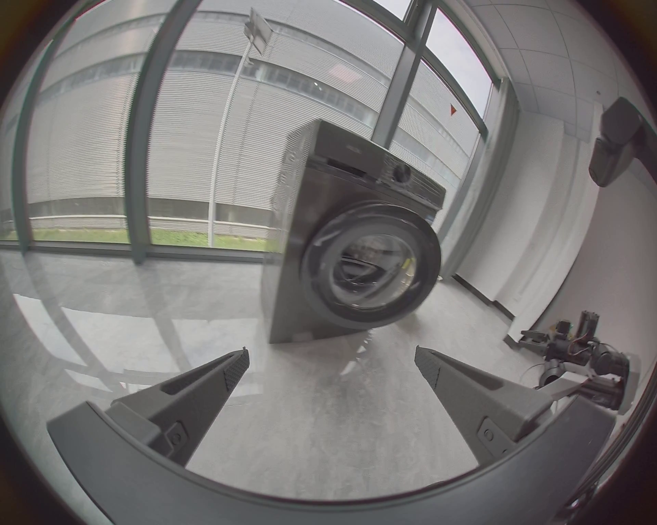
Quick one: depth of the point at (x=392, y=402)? 62.1 cm
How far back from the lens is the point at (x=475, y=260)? 210.0 cm
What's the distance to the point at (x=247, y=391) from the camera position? 51.7 cm
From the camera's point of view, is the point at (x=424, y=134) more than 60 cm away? yes
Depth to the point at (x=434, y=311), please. 139.3 cm
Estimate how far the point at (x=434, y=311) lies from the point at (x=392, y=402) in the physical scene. 103.1 cm
